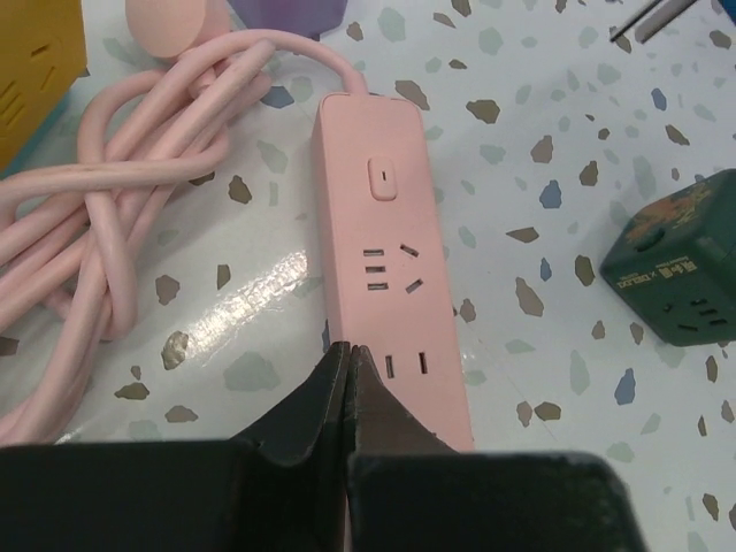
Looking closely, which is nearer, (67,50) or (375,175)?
(67,50)

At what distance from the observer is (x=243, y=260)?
17.6 cm

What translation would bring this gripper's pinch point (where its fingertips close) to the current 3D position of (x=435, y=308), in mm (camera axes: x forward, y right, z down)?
(18, 30, -14)

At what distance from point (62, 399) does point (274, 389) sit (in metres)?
0.07

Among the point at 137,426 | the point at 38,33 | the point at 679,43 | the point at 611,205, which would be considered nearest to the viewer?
the point at 38,33

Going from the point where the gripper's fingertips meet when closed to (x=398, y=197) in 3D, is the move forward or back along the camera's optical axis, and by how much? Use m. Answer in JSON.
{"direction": "forward", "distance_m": 0.025}

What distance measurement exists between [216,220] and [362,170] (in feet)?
0.20

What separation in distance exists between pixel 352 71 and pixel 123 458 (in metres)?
0.18

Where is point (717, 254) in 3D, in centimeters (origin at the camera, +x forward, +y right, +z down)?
(18.0, 13.9, -1.0)

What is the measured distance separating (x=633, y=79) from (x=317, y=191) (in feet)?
0.75

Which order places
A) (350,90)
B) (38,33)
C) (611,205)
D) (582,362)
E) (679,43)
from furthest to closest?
1. (679,43)
2. (611,205)
3. (582,362)
4. (350,90)
5. (38,33)

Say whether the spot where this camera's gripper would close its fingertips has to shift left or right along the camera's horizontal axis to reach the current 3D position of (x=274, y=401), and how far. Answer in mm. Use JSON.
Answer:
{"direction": "left", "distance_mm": 30}

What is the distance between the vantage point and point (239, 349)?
0.551ft

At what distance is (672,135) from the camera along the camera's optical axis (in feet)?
0.91

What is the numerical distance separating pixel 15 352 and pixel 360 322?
0.11m

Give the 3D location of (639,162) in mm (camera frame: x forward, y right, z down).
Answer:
(261, 155, -69)

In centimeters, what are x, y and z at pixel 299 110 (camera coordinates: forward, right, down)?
(20.0, -3.4, -7.6)

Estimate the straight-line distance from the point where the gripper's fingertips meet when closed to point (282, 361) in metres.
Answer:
0.04

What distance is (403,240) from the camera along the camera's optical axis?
16.9 centimetres

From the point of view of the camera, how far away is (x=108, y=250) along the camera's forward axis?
0.12m

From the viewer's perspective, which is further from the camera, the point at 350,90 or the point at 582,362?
the point at 582,362

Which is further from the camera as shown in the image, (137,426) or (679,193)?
(679,193)

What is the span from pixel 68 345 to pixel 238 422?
0.06 m

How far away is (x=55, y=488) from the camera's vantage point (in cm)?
3.1

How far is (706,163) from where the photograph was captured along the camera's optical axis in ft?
0.92

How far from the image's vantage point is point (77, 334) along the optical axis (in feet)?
0.40

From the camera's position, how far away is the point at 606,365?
0.22 m
